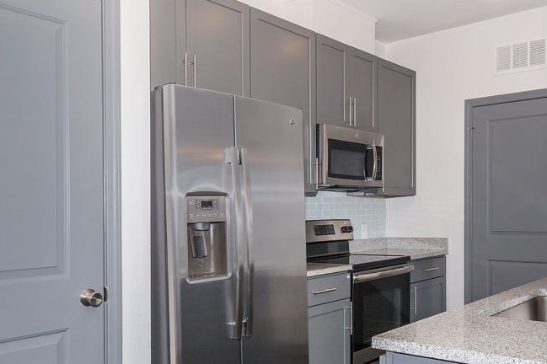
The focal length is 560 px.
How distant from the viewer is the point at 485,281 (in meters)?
4.09

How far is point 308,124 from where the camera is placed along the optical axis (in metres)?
3.65

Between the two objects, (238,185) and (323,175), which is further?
(323,175)

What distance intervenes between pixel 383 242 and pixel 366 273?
1.15 metres

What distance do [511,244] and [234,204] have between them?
2419mm

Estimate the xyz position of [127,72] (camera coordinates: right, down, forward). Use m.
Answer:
(-0.57, -0.43, 2.41)

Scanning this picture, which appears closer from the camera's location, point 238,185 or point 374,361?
point 238,185

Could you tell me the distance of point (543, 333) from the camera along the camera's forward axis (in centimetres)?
139

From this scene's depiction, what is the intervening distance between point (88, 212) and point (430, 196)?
9.78ft

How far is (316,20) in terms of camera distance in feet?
12.9

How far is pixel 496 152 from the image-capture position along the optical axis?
4.12 meters

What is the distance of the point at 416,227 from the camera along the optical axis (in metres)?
4.56

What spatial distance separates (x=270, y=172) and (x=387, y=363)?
150cm

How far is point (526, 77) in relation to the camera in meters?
3.99

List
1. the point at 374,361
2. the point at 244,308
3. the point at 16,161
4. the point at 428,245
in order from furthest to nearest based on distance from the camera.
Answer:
the point at 428,245, the point at 374,361, the point at 244,308, the point at 16,161

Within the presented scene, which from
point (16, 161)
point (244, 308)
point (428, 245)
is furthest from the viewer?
point (428, 245)

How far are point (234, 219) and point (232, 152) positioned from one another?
0.98 ft

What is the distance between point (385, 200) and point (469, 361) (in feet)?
11.7

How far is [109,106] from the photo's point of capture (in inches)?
92.2

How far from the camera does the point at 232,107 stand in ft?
8.59

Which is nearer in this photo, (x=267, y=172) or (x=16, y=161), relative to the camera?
(x=16, y=161)

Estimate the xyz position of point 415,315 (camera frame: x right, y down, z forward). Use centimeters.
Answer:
(105, 99, 398)

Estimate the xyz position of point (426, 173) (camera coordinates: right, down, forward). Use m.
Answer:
(1.27, -0.08, 4.54)
